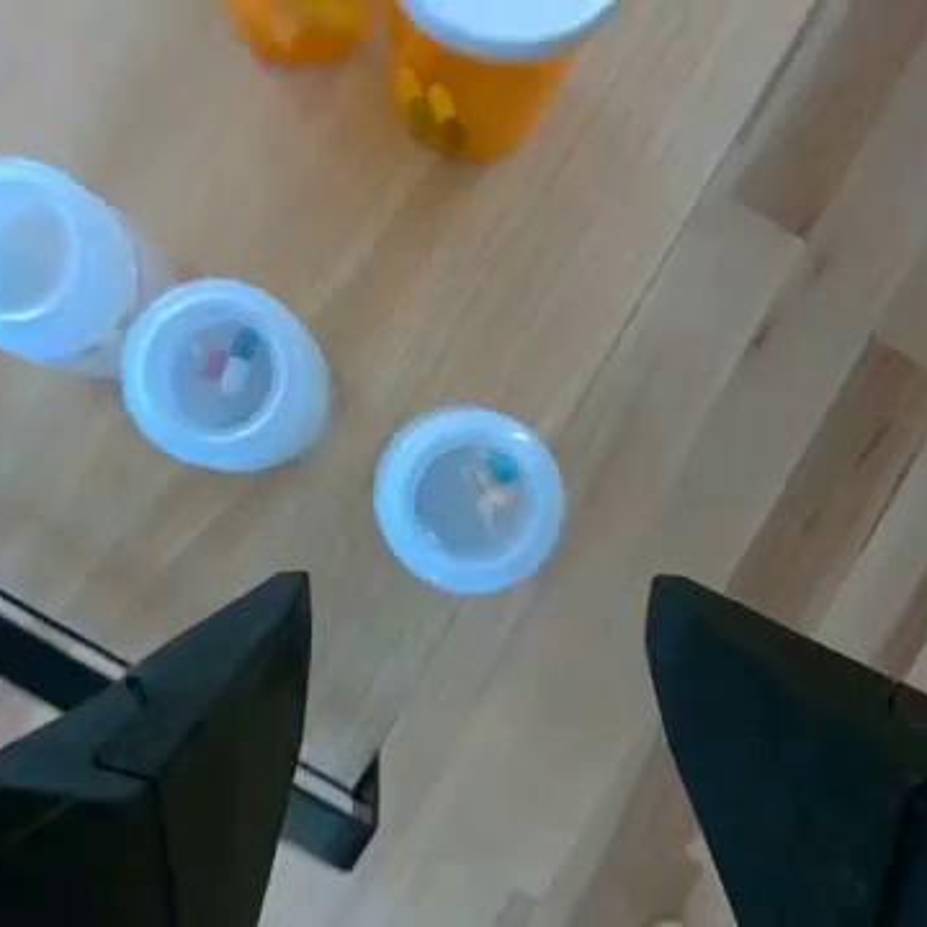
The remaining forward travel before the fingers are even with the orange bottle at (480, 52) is 2.4 in.
